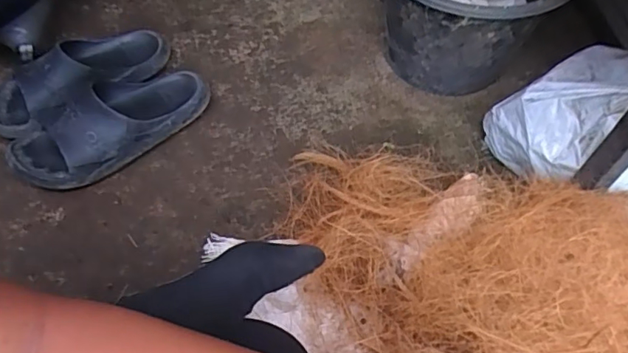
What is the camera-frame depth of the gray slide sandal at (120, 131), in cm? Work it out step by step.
Edges: (23, 178), (192, 72)
Actual size parallel to the image plane ≈ 29.3 cm
Size in pixels = √((192 − 23)² + (178 − 72)²) = 199 px
Focal length ≈ 520 px
Distance = focal length × actual size / size in pixels = 520 × 29.3 / 199 = 76.6 cm
